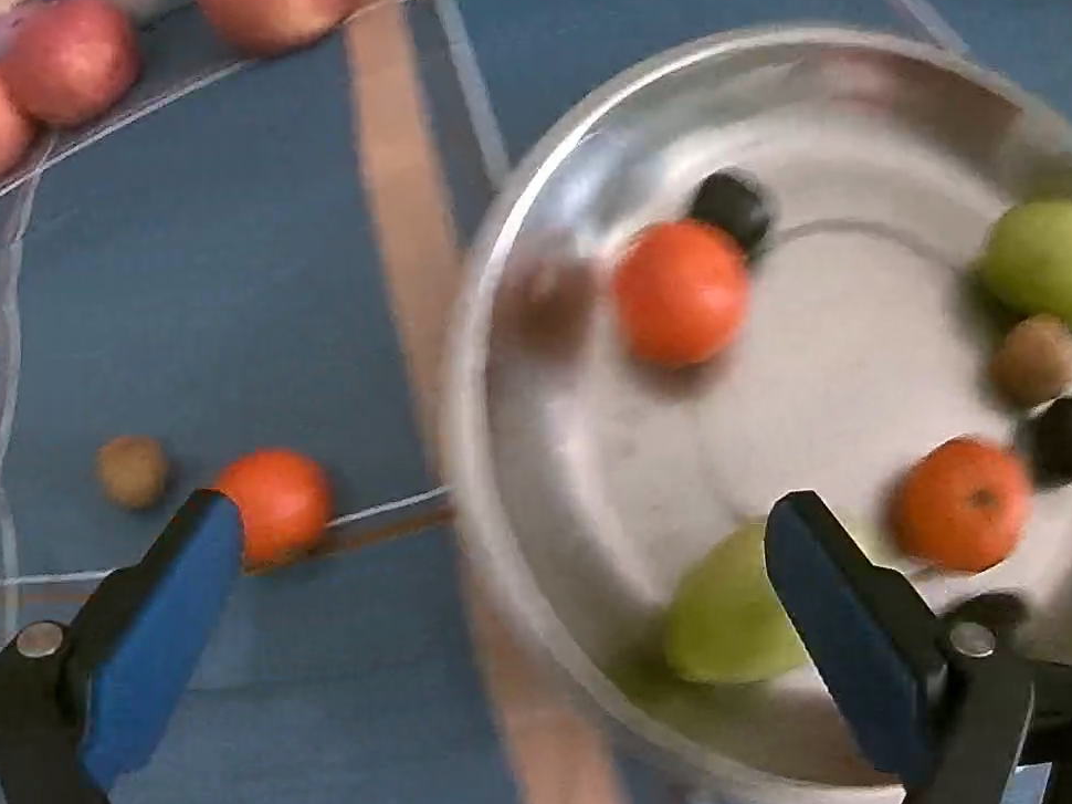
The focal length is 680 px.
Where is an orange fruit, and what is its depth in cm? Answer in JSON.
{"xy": [678, 275], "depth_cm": 17.4}
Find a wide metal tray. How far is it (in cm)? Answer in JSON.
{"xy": [591, 470], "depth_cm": 18.9}
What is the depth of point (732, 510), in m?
0.177
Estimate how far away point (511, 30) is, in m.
0.267
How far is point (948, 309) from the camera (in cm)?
18.5
